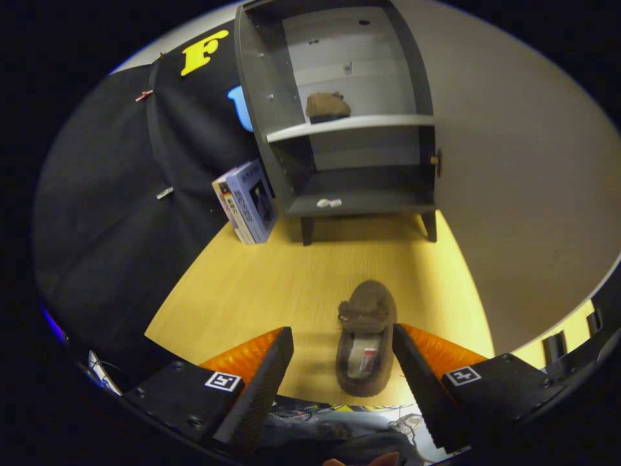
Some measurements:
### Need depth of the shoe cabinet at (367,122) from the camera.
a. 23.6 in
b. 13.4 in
b

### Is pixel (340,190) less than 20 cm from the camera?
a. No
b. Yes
a

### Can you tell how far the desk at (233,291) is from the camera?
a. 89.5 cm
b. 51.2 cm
b

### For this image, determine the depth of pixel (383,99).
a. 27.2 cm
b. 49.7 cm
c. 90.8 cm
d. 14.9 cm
b

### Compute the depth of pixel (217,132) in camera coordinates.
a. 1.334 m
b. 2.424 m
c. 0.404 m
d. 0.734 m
d

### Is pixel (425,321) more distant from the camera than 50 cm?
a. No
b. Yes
a

